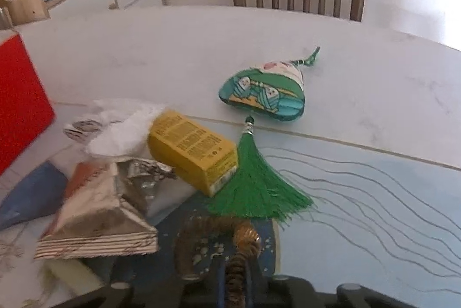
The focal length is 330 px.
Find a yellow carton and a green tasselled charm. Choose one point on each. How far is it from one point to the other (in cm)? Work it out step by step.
Yellow carton: at (202, 158), depth ≈ 20.8 cm
Green tasselled charm: at (256, 193), depth ≈ 22.4 cm
Offset across the image ≈ 4.2 cm
Depth offset = 22.4 - 20.8 = 1.6 cm
Total distance = √(offset across the image² + depth offset²) = √(4.2² + 1.6²) = 4.5 cm
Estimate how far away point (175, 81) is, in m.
0.331
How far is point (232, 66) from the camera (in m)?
0.342
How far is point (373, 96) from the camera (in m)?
0.293
